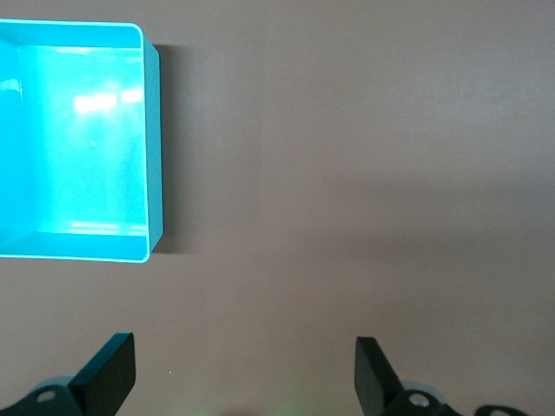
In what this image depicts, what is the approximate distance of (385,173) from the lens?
61.4cm

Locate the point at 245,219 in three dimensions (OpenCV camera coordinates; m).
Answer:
(-0.053, 0.019, 0.625)

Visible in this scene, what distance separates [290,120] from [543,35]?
401mm

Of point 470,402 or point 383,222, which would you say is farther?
point 470,402

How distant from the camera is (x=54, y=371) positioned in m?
0.678

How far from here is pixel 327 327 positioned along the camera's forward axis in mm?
665

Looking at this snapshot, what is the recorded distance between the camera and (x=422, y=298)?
0.656m

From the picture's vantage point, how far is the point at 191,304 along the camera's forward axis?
65.4cm

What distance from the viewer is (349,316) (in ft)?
2.168

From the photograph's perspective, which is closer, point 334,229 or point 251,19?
point 251,19

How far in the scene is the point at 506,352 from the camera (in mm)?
678

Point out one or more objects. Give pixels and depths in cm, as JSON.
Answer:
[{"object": "bin", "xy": [63, 139], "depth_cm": 59.3}]

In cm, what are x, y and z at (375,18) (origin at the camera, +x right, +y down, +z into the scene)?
(14.7, -28.4, 56.9)

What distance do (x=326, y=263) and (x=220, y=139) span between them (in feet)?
0.894

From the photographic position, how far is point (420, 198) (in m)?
0.622

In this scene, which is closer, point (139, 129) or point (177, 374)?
point (139, 129)

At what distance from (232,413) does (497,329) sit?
0.508 m

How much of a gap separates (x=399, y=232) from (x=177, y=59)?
452 mm
